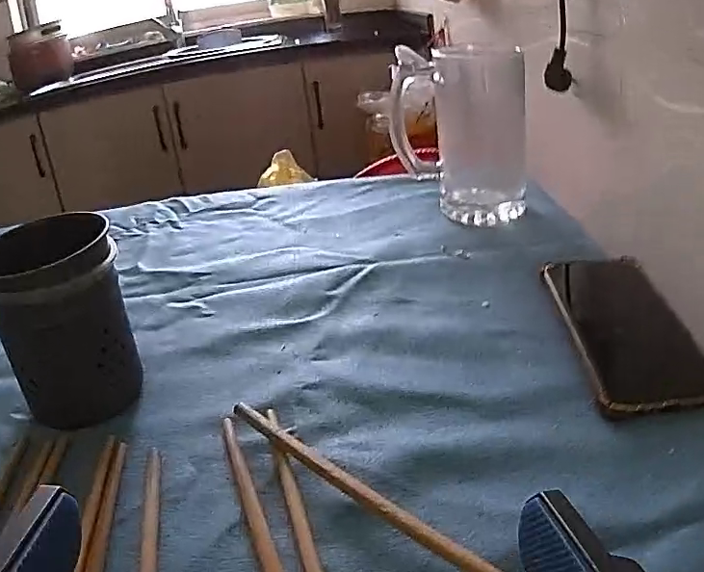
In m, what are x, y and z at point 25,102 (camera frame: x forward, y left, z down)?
(1.401, 0.886, -0.526)

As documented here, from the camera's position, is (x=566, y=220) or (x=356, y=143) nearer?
(x=566, y=220)

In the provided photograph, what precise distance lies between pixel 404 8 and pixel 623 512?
5.781 ft

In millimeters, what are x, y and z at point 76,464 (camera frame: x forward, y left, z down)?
(275, 143, 93)

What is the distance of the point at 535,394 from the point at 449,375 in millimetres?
50

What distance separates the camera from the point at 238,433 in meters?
0.294

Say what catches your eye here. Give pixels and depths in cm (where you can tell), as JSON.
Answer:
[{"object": "black phone", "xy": [633, 333], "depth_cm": 33.1}, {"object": "glass mug", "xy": [479, 136]}]

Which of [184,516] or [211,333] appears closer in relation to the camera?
[184,516]

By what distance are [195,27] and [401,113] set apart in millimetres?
1693

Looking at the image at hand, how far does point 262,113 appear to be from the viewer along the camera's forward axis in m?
1.485

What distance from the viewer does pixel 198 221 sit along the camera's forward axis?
564 millimetres

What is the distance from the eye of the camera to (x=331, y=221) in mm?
532

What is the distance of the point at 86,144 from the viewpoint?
1470 millimetres

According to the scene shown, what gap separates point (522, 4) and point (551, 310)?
624 mm

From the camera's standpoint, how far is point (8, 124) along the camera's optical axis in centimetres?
141.2

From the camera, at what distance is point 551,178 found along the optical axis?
0.813 metres

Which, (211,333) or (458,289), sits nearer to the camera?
(211,333)

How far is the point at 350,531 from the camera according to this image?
235mm
